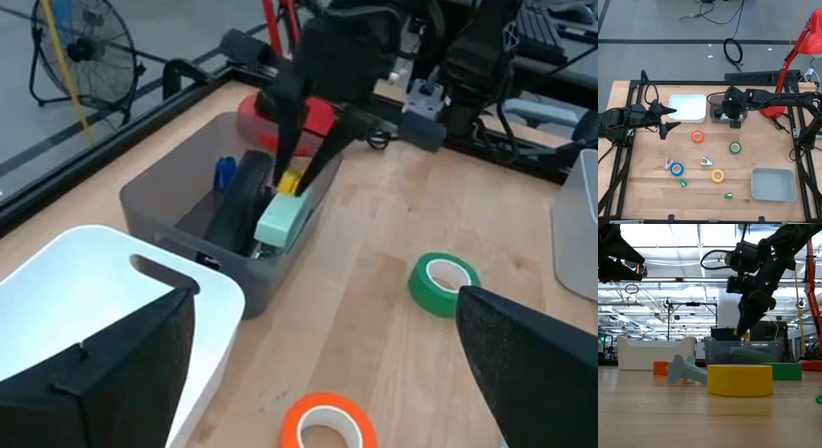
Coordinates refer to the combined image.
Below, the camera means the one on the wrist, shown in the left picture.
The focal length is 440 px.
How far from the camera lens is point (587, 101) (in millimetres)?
883

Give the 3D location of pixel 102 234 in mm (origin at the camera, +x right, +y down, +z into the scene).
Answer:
(-139, 7, 307)

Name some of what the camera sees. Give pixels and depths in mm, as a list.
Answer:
- mint stapler [282,219]: 381 mm
- dark stapler [235,219]: 391 mm
- grey bin [167,203]: 408 mm

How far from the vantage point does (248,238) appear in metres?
0.393

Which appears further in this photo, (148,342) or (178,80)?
(178,80)

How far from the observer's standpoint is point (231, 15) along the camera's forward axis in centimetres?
364.1

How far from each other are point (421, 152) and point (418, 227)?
0.178 metres

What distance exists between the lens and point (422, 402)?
0.340 metres

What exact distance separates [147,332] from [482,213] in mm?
536

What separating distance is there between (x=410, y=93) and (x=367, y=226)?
361 millimetres

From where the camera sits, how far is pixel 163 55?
2784mm

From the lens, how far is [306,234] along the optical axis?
0.414 meters

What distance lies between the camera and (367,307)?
403mm

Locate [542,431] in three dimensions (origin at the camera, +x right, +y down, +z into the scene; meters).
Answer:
(0.042, 0.036, 0.078)

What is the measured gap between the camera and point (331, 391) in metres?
0.333

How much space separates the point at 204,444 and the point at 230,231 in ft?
0.547

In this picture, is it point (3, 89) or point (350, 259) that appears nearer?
point (350, 259)

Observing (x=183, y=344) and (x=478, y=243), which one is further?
(x=478, y=243)
